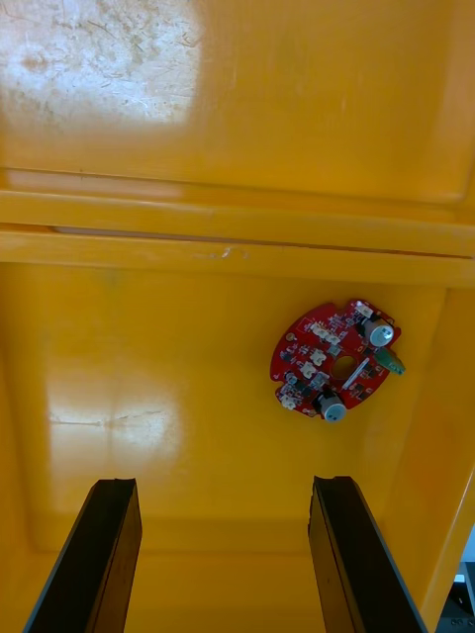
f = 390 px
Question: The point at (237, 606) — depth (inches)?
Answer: 12.1 in.

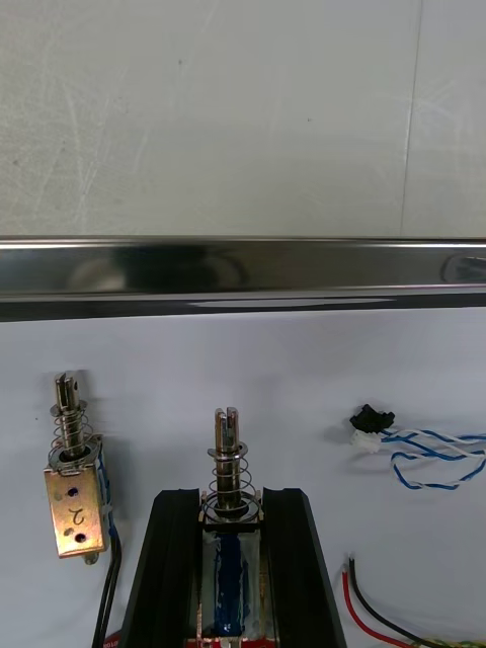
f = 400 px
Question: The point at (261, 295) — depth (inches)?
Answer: 3.6 in.

